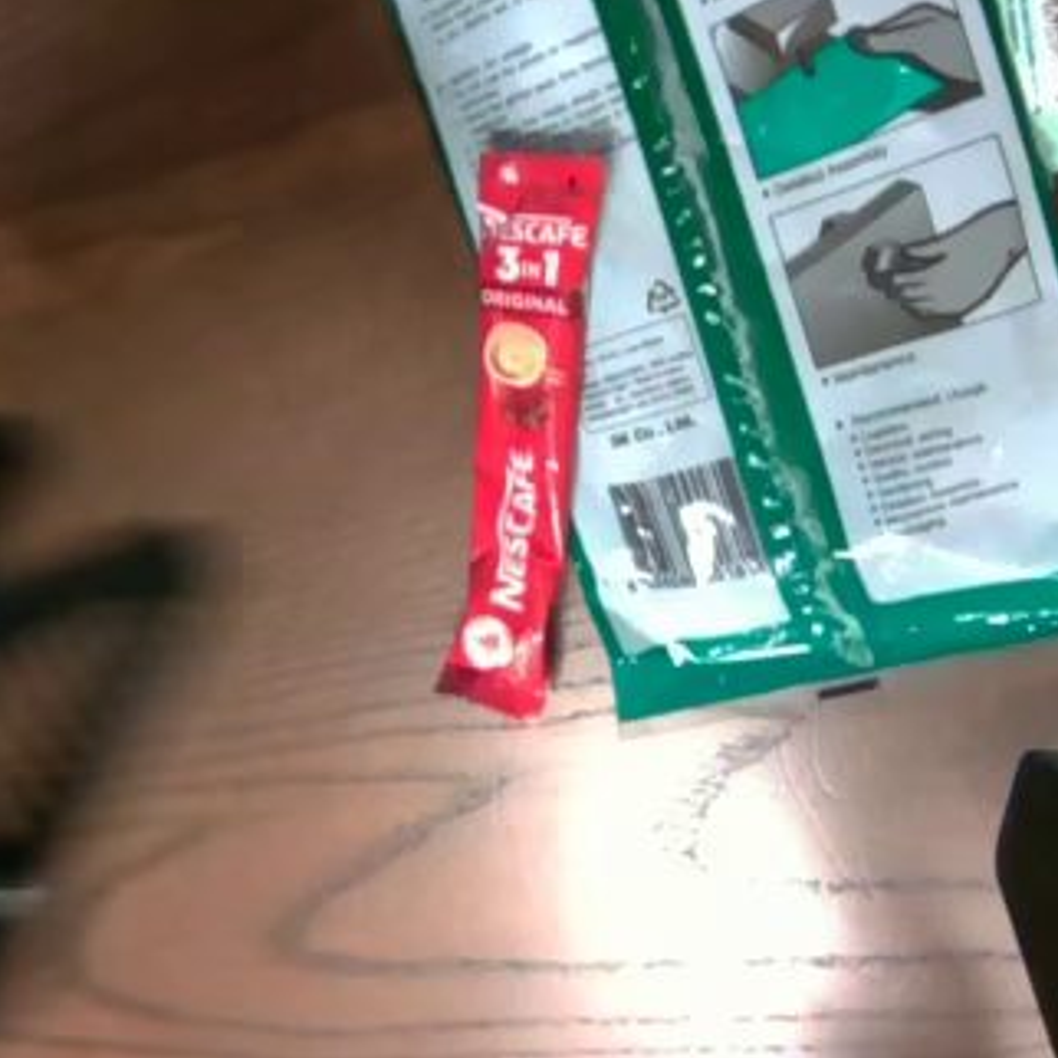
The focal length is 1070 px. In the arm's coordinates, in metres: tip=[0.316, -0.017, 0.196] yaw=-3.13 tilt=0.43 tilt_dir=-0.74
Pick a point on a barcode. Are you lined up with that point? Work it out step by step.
Barcode: at (691, 533)
Spot straight below the gripper: (686, 504)
Error right in the picture ≈ 0.002 m
Error up in the picture ≈ -0.008 m
Picture right, in the arm's axes = (cos(yaw), sin(yaw)) = (cos(-3.13), sin(-3.13)) = (-1.000, -0.012)
Picture up, in the arm's axes = (-sin(yaw), cos(yaw)) = (0.012, -1.000)
Move = error right × picture right + error up × picture up = 0.002 × (-1.000, -0.012) + (-0.008) × (0.012, -1.000) = (-0.002, 0.008) m
New position = tip + move = (0.316, -0.017) + (-0.002, 0.008) = (0.314, -0.009) m
Distance to move = √((-0.002)² + 0.008²) = 0.008 m
Lined up (within 0.02 m)? 0.008 < 0.02, so yes
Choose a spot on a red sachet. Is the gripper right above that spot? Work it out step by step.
Red sachet: at (543, 188)
Spot straight below the gripper: (686, 504)
Error right in the picture ≈ -0.038 m
Error up in the picture ≈ 0.080 m
Picture right, in the arm's axes = (cos(yaw), sin(yaw)) = (cos(-3.13), sin(-3.13)) = (-1.000, -0.012)
Picture up, in the arm's axes = (-sin(yaw), cos(yaw)) = (0.012, -1.000)
Move = error right × picture right + error up × picture up = -0.038 × (-1.000, -0.012) + 0.080 × (0.012, -1.000) = (0.039, -0.080) m
New position = tip + move = (0.316, -0.017) + (0.039, -0.080) = (0.355, -0.097) m
Distance to move = √(0.039² + (-0.080)²) = 0.089 m
Lined up (within 0.02 m)? 0.089 ≥ 0.02, so no
